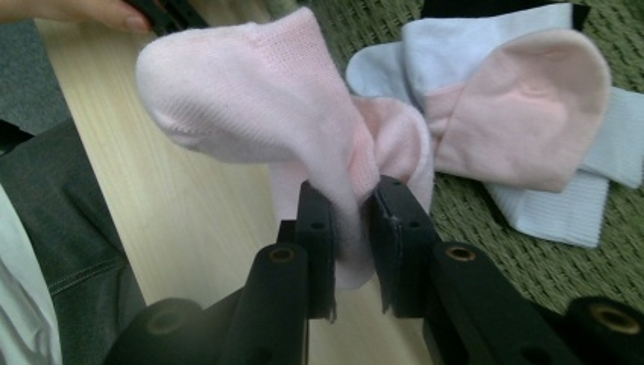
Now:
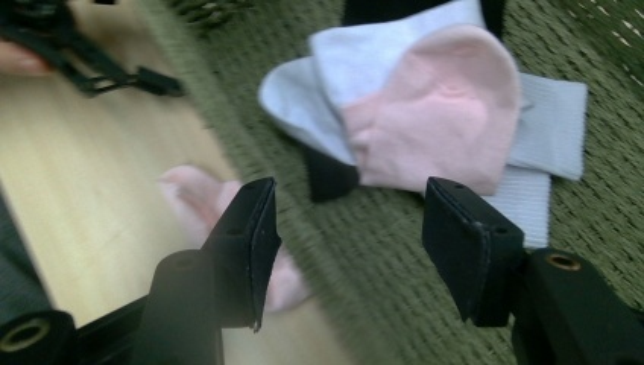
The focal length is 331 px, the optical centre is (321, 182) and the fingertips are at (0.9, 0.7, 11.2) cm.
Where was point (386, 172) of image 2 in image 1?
[456, 160]
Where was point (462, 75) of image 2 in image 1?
[547, 77]
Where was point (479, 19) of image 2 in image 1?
[569, 24]
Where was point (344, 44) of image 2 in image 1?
[433, 35]
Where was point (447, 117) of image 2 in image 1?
[525, 115]
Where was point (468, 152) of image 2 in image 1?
[543, 151]
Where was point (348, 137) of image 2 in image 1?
[426, 124]
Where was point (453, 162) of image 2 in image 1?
[526, 158]
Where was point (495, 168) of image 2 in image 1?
[569, 168]
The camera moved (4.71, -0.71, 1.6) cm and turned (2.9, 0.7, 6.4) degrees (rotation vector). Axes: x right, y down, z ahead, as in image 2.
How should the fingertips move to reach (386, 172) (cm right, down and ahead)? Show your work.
Match in image 1: (456, 160)
Lens distortion: small
With the camera's turn undone = (456, 160) rotated by (-2.9, -0.7, -6.4) degrees = (449, 162)
Disparity in x = 449 − 386 = 63 px
Pixels from centre = 449 − 321 = 128 px
Depth = (focal length × move right − pixels from centre × move ahead) ÷ disparity = (331 × 4.71 − 128 × 1.6) ÷ 63 = (1559.01 − 204.8) ÷ 63 = 1354.21 ÷ 63 = 21.5 cm
Right of the camera = (x − centre x) × depth ÷ focal length = (386 − 321) × 21.5 ÷ 331 = 4.2 cm
Down from the camera = (y − centre y) × depth ÷ focal length = (172 − 182) × 21.5 ÷ 331 = -0.6 cm
From the fingertips = (right, down, depth) − fingertips = (4.2, -0.6, 21.5) − (0.9, 0.7, 11.2) = (3.3, -1.3, 10.3) cm
Between the fingers? no
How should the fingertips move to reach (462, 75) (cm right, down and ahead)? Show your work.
Match in image 1: (547, 77)
Lens distortion: small
With the camera's turn undone = (547, 77) rotated by (-2.9, -0.7, -6.4) degrees = (526, 72)
Disparity in x = 526 − 462 = 64 px
Pixels from centre = 526 − 321 = 205 px
Depth = (focal length × move right − pixels from centre × move ahead) ÷ disparity = (331 × 4.71 − 205 × 1.6) ÷ 64 = (1559.01 − 328) ÷ 64 = 1231.01 ÷ 64 = 19.2 cm
Right of the camera = (x − centre x) × depth ÷ focal length = (462 − 321) × 19.2 ÷ 331 = 8.2 cm
Down from the camera = (y − centre y) × depth ÷ focal length = (75 − 182) × 19.2 ÷ 331 = -6.2 cm
From the fingertips = (right, down, depth) − fingertips = (8.2, -6.2, 19.2) − (0.9, 0.7, 11.2) = (7.3, -6.9, 8.0) cm
Between the fingers? no
